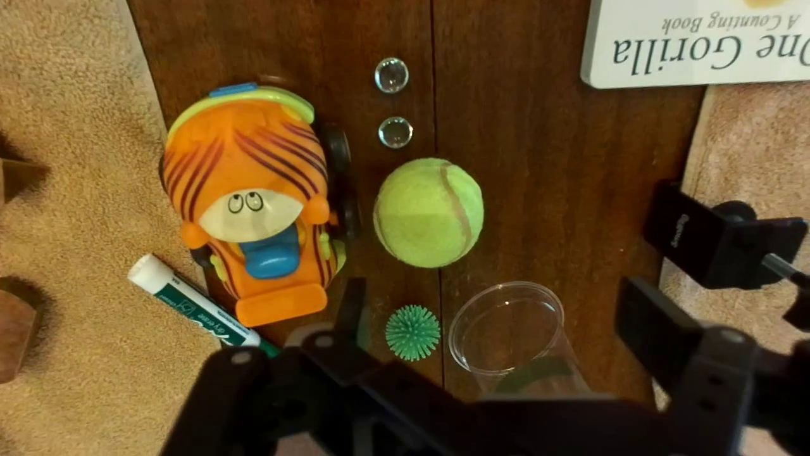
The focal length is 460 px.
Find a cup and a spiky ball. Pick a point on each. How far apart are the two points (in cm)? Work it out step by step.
Cup: pixel (538, 371), depth ≈ 29.5 cm
Spiky ball: pixel (413, 333), depth ≈ 32.0 cm
Gap across the image ≈ 8.1 cm
Depth gap = 32.0 - 29.5 = 2.5 cm
Distance = √(gap across the image² + depth gap²) = √(8.1² + 2.5²) = 8.5 cm
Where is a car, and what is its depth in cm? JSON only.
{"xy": [246, 152], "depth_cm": 21.1}
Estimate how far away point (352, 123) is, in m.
0.267
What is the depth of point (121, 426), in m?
0.335
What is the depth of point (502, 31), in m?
0.258
